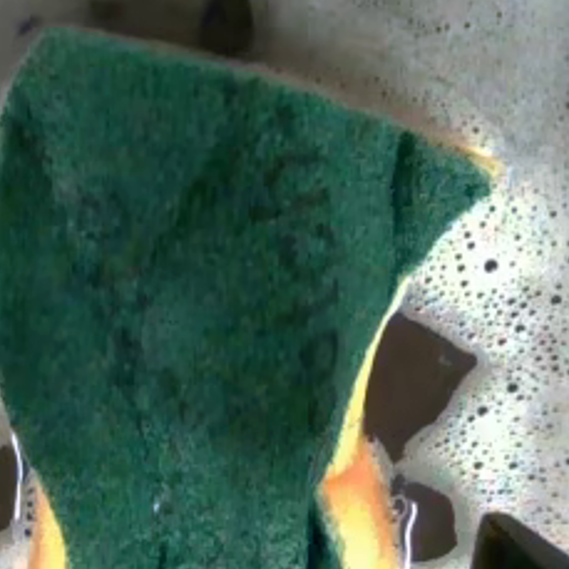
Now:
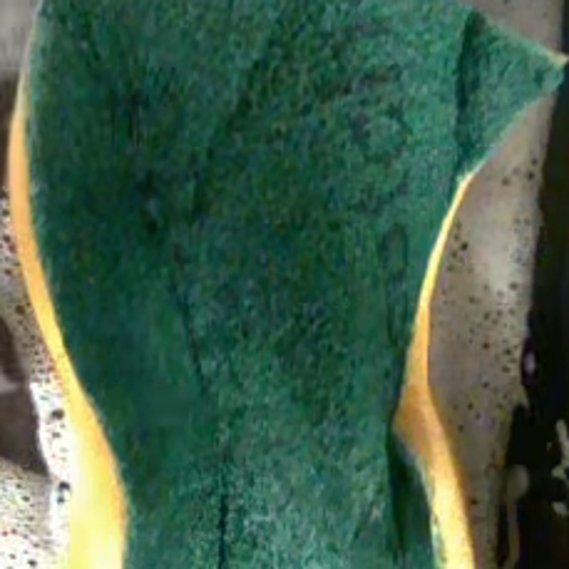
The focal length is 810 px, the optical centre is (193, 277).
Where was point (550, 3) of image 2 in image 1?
out of view
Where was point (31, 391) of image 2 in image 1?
hidden
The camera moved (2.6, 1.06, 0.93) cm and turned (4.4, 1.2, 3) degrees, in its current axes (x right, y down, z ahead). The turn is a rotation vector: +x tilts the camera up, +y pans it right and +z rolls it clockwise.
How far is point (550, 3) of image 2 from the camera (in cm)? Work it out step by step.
In image 1: out of view, so can't triangulate
Depth: about 12.0 cm
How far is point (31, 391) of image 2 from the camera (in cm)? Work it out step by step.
In image 1: hidden, so can't triangulate
Depth: about 12.9 cm
